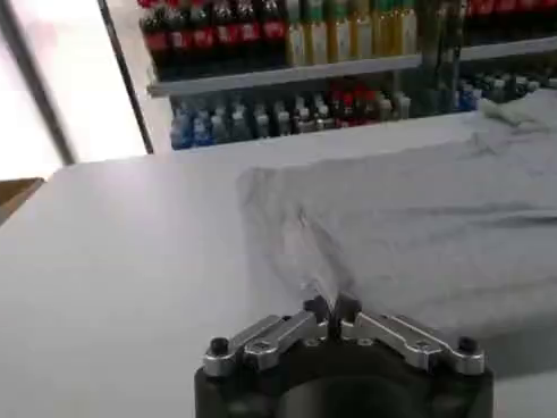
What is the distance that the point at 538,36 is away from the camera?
1172 mm

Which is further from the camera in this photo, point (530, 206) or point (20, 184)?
point (20, 184)

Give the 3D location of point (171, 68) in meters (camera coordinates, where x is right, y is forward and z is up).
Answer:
(-0.336, 1.220, 0.444)

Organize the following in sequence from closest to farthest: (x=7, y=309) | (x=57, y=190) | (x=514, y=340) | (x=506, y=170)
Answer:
(x=514, y=340), (x=7, y=309), (x=506, y=170), (x=57, y=190)

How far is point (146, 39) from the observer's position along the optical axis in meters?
1.160

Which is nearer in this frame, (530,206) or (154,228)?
(530,206)

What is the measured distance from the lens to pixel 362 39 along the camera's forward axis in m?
1.180

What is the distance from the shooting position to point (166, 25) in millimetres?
1149

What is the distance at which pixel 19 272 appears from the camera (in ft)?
1.091

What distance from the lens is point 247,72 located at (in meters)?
1.191

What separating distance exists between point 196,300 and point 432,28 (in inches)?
46.25

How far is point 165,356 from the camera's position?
0.767ft

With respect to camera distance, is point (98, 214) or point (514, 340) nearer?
point (514, 340)

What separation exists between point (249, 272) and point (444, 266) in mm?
142

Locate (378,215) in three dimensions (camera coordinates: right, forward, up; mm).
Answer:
(83, 306, -5)

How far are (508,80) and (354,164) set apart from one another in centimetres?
123.1

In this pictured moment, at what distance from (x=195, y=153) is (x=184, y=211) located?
0.144 meters

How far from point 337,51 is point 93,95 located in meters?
1.273

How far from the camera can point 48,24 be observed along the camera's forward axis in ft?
5.625

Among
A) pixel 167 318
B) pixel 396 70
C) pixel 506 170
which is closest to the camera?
pixel 167 318

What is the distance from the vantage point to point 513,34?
120.2 centimetres

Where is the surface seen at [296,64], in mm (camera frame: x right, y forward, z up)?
(60, 1209, 465)

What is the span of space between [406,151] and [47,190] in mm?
428
